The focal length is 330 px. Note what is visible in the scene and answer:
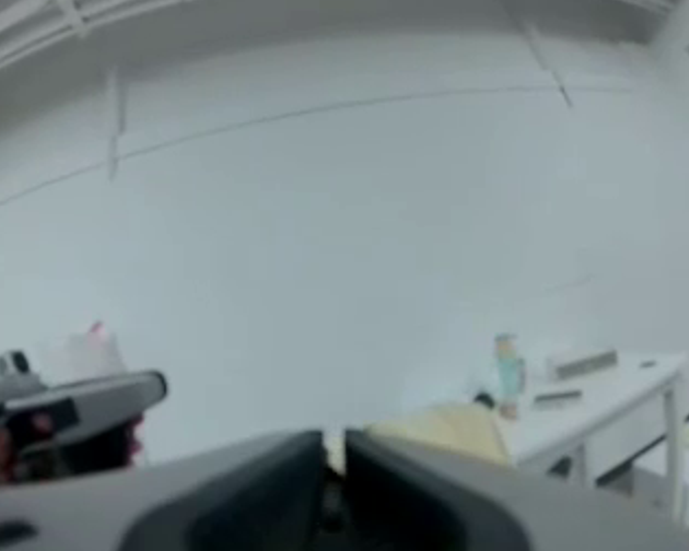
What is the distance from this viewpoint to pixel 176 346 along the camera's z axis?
4.193 feet

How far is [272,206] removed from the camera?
54.93 inches

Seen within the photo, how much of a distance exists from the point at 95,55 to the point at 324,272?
2036mm

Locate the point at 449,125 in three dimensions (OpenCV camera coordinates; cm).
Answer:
(52.5, -74.0, 151.8)

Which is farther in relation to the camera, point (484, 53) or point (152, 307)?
point (484, 53)

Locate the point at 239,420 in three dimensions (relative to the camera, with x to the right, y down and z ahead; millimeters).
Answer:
(-426, 601, 1253)

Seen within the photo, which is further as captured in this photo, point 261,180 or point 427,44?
point 427,44

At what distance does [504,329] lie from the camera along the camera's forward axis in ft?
4.536

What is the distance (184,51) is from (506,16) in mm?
2065

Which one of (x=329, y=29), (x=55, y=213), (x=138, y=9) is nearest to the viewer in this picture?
(x=138, y=9)

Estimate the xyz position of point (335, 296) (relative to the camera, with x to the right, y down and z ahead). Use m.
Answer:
(-0.035, 0.086, 1.355)

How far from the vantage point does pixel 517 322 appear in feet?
4.561

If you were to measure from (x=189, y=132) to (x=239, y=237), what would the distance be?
0.619m

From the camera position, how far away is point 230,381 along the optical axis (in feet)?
4.181

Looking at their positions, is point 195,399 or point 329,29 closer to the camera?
point 195,399

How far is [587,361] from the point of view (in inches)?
40.78

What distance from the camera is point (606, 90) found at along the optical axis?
167.3cm

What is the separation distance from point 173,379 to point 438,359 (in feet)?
3.670

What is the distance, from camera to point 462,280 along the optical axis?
4.595ft

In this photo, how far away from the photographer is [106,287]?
4.231 feet

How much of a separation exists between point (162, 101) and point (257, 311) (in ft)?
4.083

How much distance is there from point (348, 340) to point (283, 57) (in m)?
1.498

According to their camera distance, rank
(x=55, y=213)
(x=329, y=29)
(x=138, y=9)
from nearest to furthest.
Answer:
1. (x=138, y=9)
2. (x=55, y=213)
3. (x=329, y=29)
